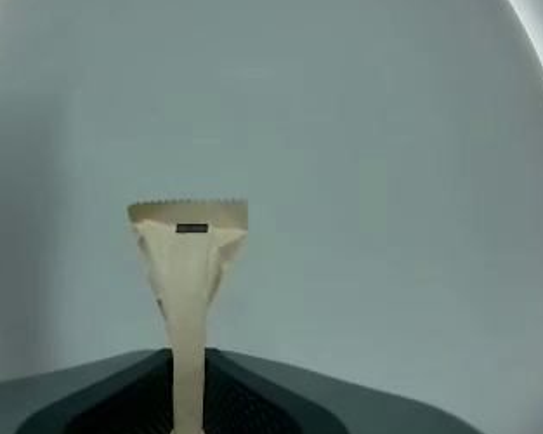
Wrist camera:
> From this vantage point, how far off is the spot at pixel (195, 111)? Roughly is fine. Spell it out.
three hundred fifty-five millimetres
> Identify the one closer to the camera: the spot at pixel (85, 349) or the spot at pixel (410, 287).
the spot at pixel (85, 349)
> Less than 500 millimetres from the camera: is that where the spot at pixel (61, 285) is? True or false?
true
